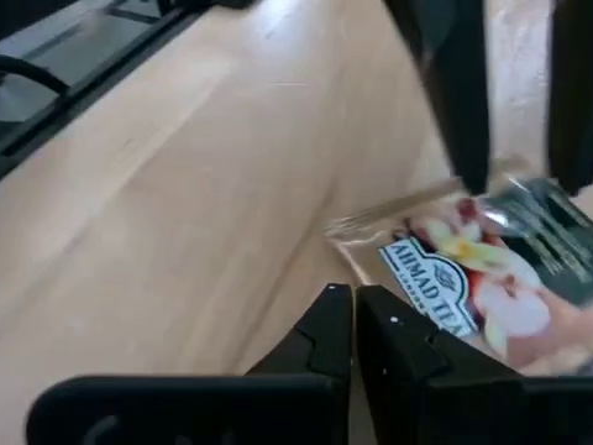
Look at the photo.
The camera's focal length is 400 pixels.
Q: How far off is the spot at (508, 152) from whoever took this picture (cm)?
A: 14.6 centimetres.
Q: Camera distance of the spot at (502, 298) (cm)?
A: 10.7 centimetres.
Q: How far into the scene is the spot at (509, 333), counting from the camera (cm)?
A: 10.1 centimetres.
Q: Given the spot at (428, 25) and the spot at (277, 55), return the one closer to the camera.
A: The spot at (428, 25).
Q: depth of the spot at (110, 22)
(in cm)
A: 21.6 centimetres.
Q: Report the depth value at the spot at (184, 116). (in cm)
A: 16.6 centimetres.
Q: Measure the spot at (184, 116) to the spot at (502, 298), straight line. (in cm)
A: 13.3 centimetres.
